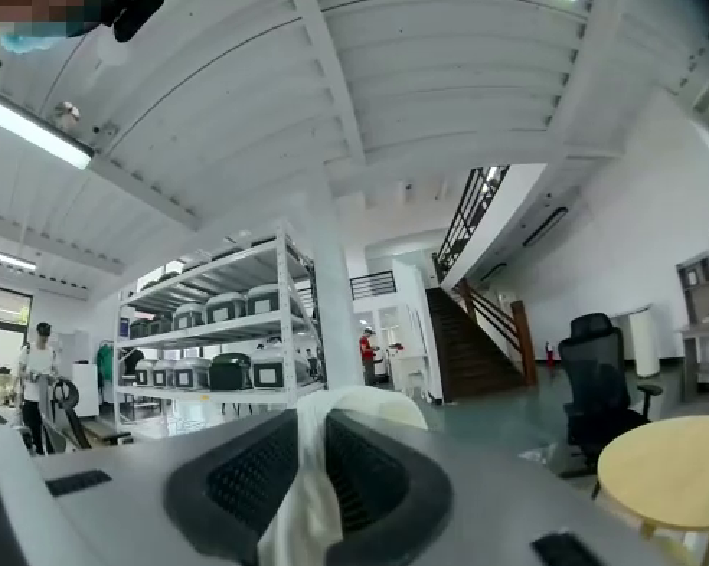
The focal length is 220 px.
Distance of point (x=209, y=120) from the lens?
121.4 cm
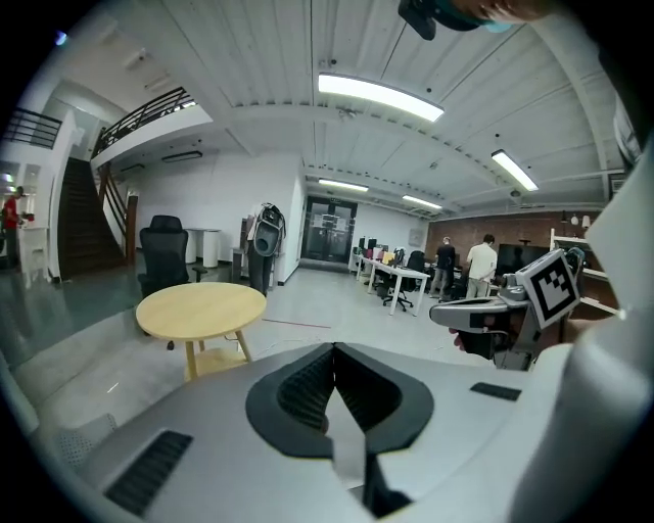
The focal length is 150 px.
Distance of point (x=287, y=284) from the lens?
323.7 cm
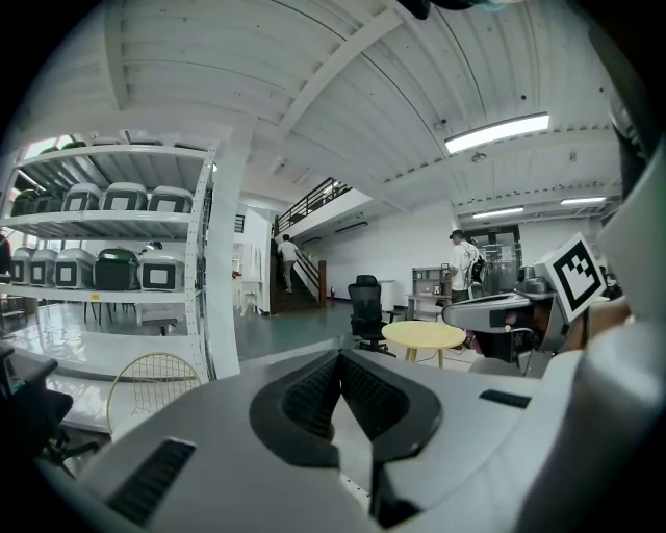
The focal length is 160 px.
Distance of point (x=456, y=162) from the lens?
166.5 cm
